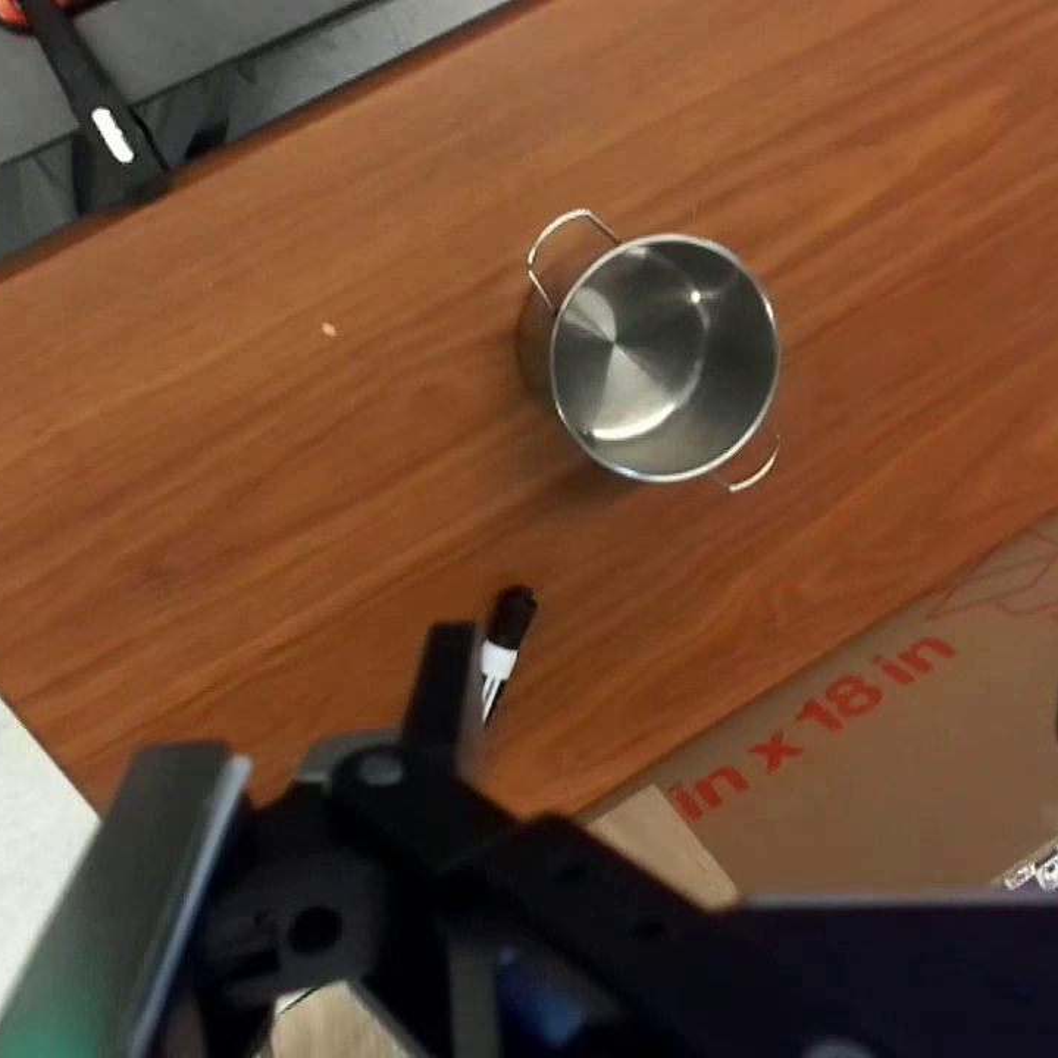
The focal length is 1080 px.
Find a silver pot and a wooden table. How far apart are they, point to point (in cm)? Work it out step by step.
Silver pot: at (663, 362), depth ≈ 46.4 cm
Wooden table: at (237, 440), depth ≈ 43.1 cm
Gap in the image plane ≈ 17.6 cm
Depth gap = 46.4 - 43.1 = 3.3 cm
Distance = √(gap in the image plane² + depth gap²) = √(17.6² + 3.3²) = 17.9 cm
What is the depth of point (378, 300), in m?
0.430
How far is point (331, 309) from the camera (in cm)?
42.6
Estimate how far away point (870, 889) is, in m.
0.430
